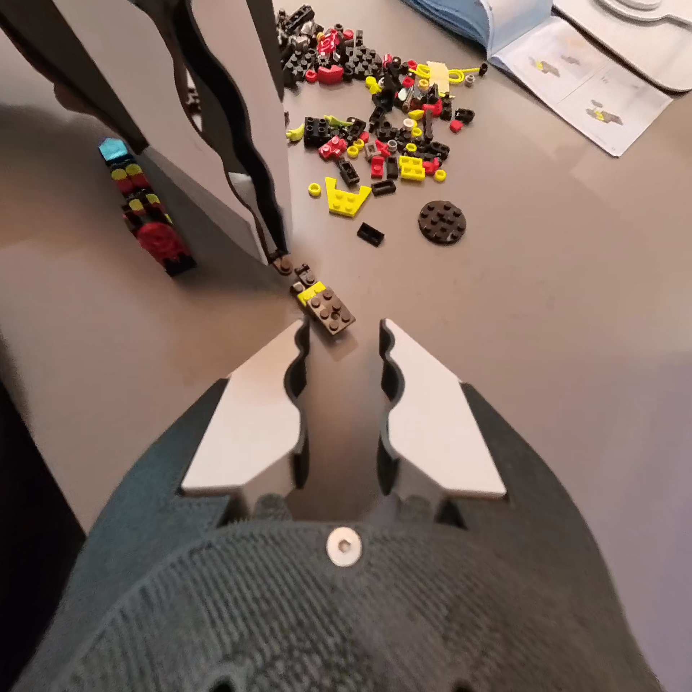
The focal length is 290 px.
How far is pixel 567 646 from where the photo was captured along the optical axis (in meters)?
0.040

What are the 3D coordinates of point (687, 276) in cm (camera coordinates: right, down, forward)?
(23.9, -4.8, 20.3)

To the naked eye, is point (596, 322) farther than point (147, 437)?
Yes

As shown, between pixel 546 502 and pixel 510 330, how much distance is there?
13.8 cm

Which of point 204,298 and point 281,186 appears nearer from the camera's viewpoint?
point 281,186

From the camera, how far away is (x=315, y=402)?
6.05 inches

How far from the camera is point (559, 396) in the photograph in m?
0.168

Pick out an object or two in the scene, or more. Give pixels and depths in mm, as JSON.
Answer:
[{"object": "assembly", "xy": [325, 303], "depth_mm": 161}, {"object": "instruction booklet", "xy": [584, 86], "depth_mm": 251}, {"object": "round black plate", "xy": [442, 222], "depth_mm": 193}, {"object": "yellow wedge plate", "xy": [346, 198], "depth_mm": 189}, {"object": "small black plate", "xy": [371, 234], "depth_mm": 185}]

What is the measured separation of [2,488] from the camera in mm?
124

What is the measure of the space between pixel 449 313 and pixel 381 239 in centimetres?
6.2

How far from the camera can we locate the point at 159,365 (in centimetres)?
15.1

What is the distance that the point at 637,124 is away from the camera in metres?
0.243

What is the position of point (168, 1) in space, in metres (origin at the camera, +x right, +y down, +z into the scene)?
(-0.068, -0.133, 0.112)

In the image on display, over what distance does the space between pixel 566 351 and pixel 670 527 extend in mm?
102

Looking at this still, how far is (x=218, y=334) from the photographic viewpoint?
0.159 meters

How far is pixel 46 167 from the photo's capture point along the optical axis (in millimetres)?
176

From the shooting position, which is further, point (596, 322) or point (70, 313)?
point (596, 322)

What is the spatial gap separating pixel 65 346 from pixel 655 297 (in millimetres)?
356
